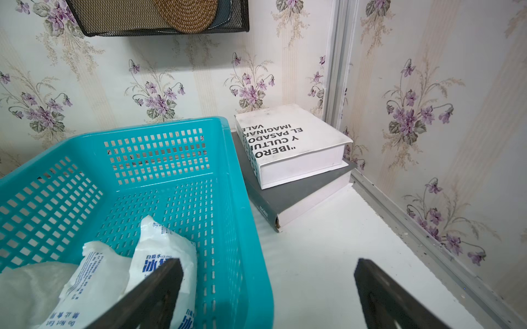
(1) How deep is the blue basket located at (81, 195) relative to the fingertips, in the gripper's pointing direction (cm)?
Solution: 17.2
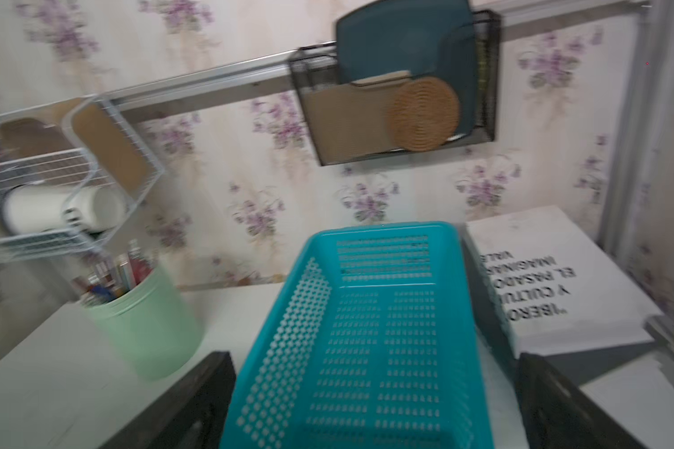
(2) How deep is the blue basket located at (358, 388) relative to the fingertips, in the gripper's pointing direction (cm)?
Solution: 19.3
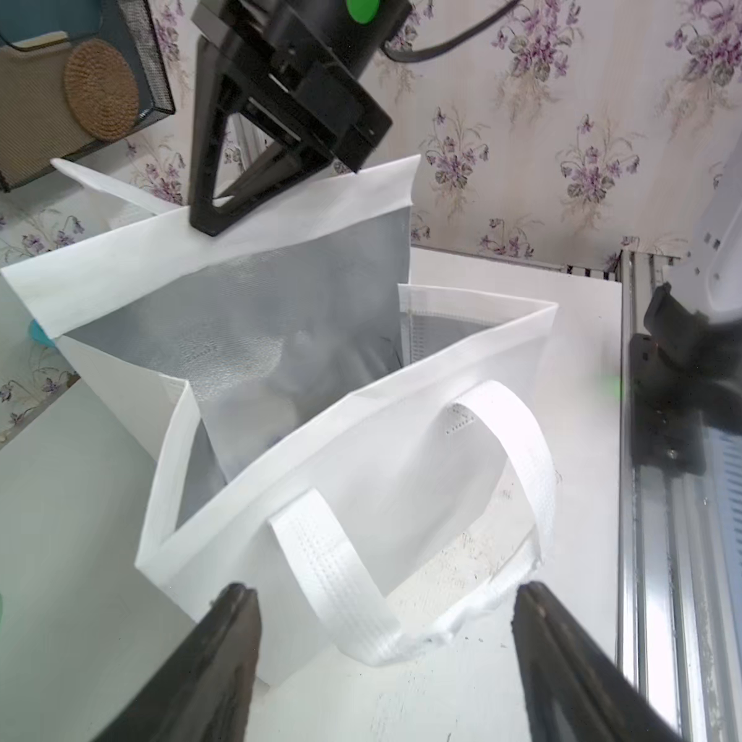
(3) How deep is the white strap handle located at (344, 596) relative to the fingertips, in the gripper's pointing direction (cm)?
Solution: 5.0
